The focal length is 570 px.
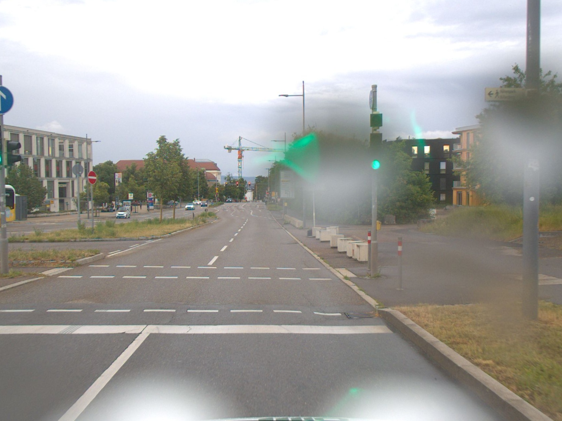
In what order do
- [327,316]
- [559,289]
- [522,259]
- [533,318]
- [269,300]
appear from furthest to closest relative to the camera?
[522,259]
[559,289]
[269,300]
[327,316]
[533,318]

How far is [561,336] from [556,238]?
59.0 ft

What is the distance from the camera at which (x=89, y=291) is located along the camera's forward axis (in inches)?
403

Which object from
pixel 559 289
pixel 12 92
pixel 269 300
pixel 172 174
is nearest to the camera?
pixel 269 300

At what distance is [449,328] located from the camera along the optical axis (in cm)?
697

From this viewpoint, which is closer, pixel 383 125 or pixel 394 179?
pixel 383 125

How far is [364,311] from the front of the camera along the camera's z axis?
893cm

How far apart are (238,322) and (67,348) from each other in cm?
235

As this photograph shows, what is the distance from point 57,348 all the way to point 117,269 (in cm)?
788

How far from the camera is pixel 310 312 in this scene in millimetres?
8891

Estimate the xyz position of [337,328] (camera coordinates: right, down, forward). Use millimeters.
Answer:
(739, 1470, 7447)

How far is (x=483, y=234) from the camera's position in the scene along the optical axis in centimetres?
2570

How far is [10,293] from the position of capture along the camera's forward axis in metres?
9.95

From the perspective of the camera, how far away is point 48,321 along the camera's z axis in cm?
762

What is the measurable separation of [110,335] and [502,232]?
2127cm

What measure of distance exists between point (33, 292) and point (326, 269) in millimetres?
7419

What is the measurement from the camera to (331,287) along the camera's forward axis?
461 inches

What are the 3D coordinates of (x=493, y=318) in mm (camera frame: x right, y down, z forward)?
(2739, 1335, 7363)

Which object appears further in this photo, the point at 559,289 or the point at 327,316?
the point at 559,289

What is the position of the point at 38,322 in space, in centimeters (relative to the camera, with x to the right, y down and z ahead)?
(-322, 142, 749)

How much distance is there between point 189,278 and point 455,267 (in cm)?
657

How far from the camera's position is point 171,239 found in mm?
26623

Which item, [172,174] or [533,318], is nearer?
[533,318]
